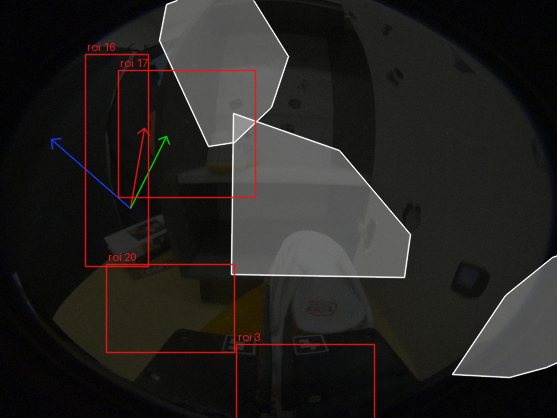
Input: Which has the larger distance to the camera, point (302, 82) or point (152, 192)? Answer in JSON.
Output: {"result": "point (152, 192)"}
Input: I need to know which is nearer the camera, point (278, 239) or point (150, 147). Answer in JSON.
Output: {"result": "point (278, 239)"}
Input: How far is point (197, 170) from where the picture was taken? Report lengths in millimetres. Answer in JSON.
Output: {"result_mm": 329}
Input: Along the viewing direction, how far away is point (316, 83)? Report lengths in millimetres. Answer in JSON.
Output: {"result_mm": 443}
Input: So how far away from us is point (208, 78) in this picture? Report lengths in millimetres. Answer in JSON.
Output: {"result_mm": 330}
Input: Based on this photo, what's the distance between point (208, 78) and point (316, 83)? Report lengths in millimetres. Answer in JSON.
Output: {"result_mm": 324}
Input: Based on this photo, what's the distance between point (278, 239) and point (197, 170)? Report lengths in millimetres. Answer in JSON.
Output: {"result_mm": 259}
